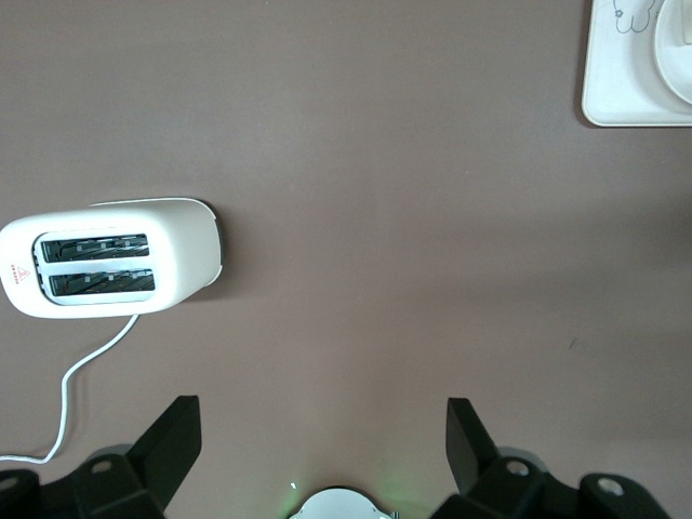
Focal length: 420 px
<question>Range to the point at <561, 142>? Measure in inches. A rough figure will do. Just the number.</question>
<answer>23</answer>
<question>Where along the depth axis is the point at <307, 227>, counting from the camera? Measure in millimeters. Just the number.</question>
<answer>622</answer>
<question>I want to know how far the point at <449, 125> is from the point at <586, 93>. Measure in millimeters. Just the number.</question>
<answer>191</answer>
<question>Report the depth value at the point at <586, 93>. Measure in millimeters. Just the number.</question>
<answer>572</answer>
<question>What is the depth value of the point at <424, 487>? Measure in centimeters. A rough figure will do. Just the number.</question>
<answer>71</answer>
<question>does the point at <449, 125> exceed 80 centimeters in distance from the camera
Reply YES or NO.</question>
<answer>NO</answer>
